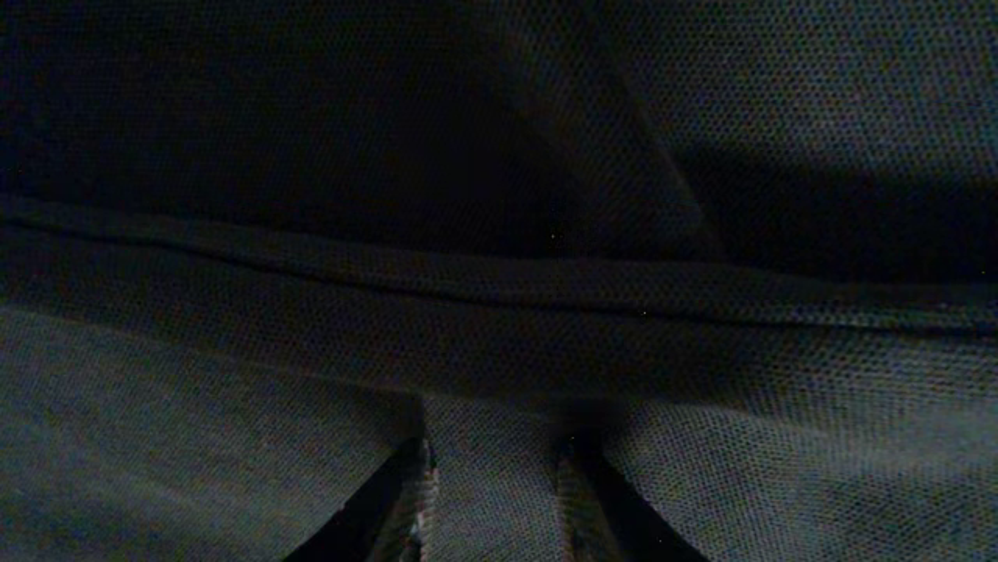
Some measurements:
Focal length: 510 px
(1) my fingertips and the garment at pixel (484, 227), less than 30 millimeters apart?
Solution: nope
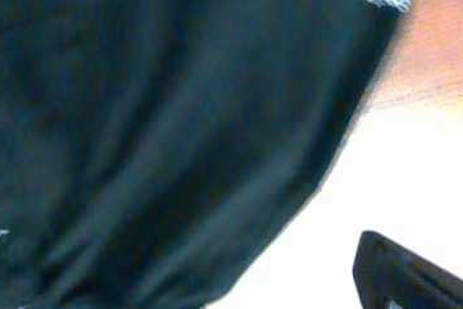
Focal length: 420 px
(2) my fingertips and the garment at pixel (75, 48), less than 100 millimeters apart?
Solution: nope
